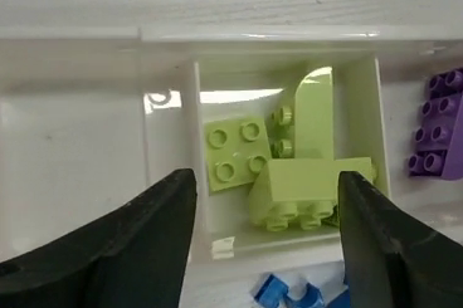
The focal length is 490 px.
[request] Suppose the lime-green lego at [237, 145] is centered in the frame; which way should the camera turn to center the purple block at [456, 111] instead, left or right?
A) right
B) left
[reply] A) right
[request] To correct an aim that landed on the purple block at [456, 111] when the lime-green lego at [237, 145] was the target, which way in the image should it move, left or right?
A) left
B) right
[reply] A) left
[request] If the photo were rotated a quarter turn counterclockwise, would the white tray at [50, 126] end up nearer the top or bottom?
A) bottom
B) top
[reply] A) bottom
